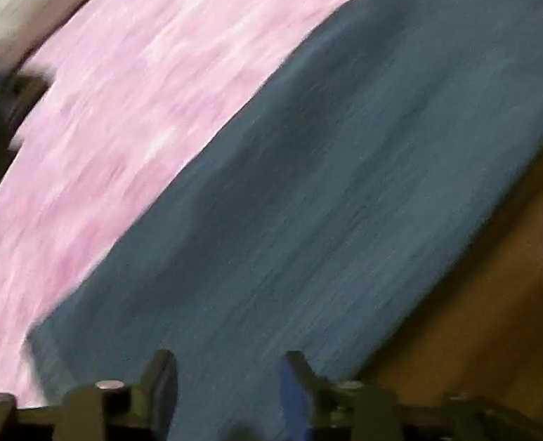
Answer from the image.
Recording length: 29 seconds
(1) Work out which of the point at (135, 22) and the pink bed cover seen at (183, 20) is closer to the camera.
Solution: the pink bed cover seen at (183, 20)
(2) At what distance from the camera does the point at (19, 126) appear, in cm?
Solution: 63.6 centimeters
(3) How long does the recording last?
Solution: 29 seconds
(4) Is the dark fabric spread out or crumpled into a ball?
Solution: It is spread out fairly flat, with a few soft creases.
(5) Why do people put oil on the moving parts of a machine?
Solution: Oil reduces friction, so the parts move smoothly and wear out more slowly.
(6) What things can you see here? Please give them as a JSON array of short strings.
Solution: ["dark blue-grey fabric", "pink and white mottled cloth", "brown surface", "dark gripper fingers"]
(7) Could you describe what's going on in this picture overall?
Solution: A blurry, tilted view looks down on a dark blue-grey piece of fabric lying across a mottled pink and white surface that looks like cloth. A brown surface shows at the lower right, and the dark tips of a gripper poke in along the bottom edge.
